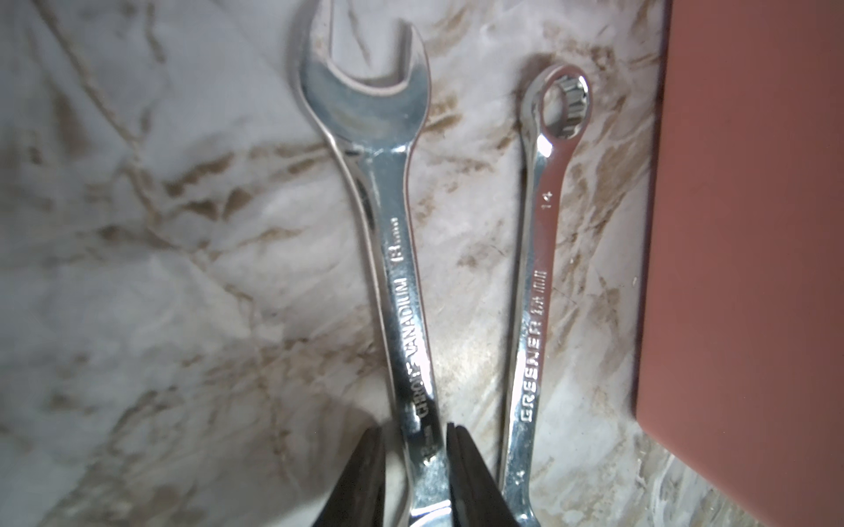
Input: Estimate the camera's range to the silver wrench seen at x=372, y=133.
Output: 0.080 m
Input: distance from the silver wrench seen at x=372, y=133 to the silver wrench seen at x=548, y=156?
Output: 0.059 m
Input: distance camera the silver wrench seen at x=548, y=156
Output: 0.098 m
